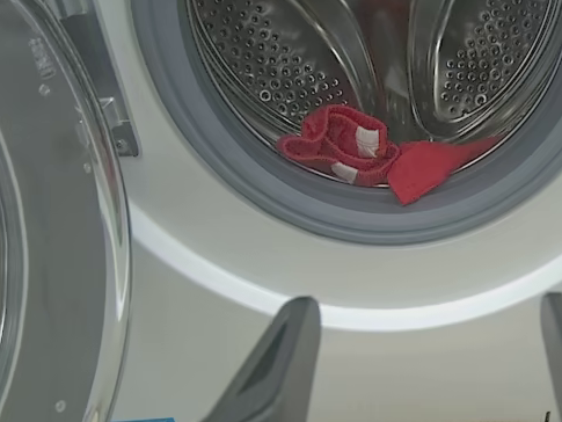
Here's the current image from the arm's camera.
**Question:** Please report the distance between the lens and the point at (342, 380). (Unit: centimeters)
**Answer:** 49.8 cm

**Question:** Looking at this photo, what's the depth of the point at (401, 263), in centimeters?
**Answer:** 45.5 cm

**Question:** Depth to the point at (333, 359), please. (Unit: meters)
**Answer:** 0.483 m

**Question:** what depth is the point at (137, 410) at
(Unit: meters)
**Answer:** 0.536 m

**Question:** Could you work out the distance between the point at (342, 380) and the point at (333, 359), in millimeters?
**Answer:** 28 mm

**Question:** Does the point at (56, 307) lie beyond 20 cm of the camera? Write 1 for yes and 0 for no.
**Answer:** 1

